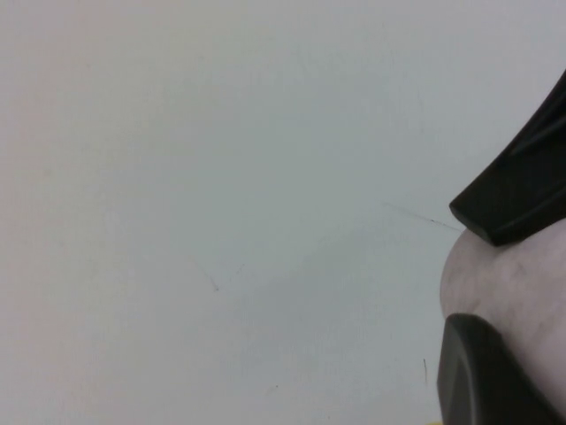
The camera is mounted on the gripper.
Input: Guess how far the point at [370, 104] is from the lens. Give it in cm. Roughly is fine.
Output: About 43 centimeters.
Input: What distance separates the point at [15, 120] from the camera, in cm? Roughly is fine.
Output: About 40 centimeters.
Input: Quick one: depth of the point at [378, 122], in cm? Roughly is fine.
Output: It's 43 centimeters away.
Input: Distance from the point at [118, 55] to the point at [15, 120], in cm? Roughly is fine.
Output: Best guess: 9 centimeters.
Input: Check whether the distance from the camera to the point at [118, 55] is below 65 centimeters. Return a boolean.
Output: true
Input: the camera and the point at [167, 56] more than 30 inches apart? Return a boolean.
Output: false
